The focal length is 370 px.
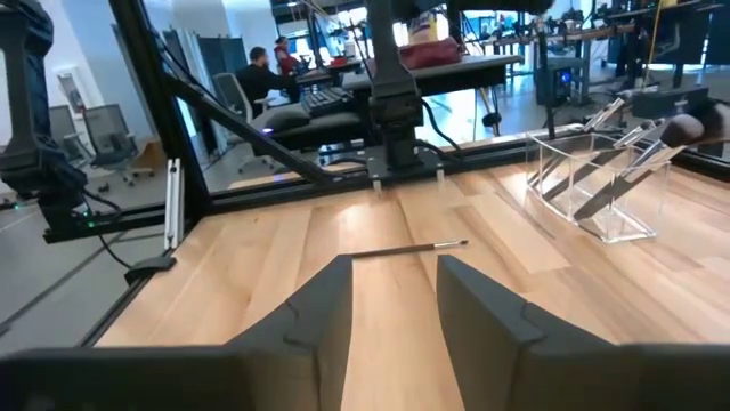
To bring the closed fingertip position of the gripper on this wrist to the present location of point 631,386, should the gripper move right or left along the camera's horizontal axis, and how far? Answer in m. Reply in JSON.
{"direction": "right", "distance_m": 0.019}

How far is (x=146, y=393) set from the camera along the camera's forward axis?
3.6cm

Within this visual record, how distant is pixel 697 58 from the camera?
345.2 cm

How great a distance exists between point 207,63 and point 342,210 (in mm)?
4657

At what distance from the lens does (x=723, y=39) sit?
3.337 m

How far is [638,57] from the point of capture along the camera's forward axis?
146.38 inches

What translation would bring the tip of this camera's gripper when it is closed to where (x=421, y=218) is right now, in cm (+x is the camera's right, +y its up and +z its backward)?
(6.9, 0.4, -38.3)

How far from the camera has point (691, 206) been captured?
0.411 m

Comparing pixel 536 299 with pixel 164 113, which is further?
pixel 164 113

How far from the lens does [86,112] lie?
3.764 metres

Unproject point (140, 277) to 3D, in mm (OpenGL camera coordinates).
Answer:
(-281, -89, -470)

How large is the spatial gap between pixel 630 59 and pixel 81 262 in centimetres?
522.1

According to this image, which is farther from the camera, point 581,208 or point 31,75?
point 31,75

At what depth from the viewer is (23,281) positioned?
8.006 feet

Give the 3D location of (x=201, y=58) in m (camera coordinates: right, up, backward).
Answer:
(-1.919, 1.784, -4.414)

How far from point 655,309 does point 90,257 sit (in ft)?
10.523

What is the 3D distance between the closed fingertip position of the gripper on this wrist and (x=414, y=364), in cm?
19.1

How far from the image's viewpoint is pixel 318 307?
0.071 m

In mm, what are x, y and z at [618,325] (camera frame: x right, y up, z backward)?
(191, -88, -273)

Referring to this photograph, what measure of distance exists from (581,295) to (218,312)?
337 millimetres

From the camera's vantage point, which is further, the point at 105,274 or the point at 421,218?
the point at 105,274

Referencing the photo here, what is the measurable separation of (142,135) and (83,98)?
66.7 cm

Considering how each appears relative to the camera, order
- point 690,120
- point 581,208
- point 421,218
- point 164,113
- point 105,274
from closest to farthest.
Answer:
1. point 690,120
2. point 581,208
3. point 421,218
4. point 164,113
5. point 105,274

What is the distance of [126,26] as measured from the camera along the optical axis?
515 millimetres

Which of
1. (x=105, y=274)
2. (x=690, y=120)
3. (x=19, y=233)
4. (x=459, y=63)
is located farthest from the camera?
(x=19, y=233)

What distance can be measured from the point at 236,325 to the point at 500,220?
320mm

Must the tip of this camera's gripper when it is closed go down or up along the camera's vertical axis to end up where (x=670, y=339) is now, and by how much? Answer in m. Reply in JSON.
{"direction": "down", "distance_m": 0.073}
